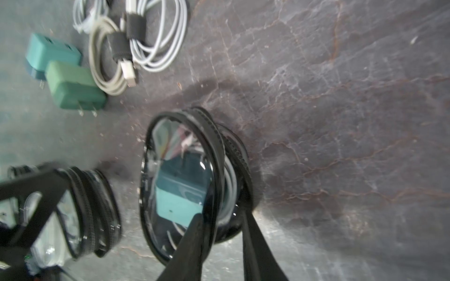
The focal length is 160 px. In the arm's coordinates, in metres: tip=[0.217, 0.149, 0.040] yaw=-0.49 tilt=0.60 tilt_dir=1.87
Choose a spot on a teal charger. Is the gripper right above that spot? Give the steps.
Teal charger: at (47, 49)
Where the gripper would land: (227, 218)
Offset right in the image: about -0.223 m
Offset up in the image: about 0.138 m
Image right, in the arm's axes = (cos(yaw), sin(yaw)) = (cos(-0.49), sin(-0.49)) = (0.882, -0.471)
Image up, in the arm's axes = (-sin(yaw), cos(yaw)) = (0.471, 0.882)
Move = offset right * image right + offset up * image up = -0.223 * (0.882, -0.471) + 0.138 * (0.471, 0.882) = (-0.132, 0.227) m
Goal = tip + move = (0.217, 0.149) + (-0.132, 0.227) = (0.085, 0.376) m
Distance to move = sqrt((-0.132)^2 + 0.227^2) = 0.263 m
Lined up (within 0.02 m)? 0.263 >= 0.02, so no
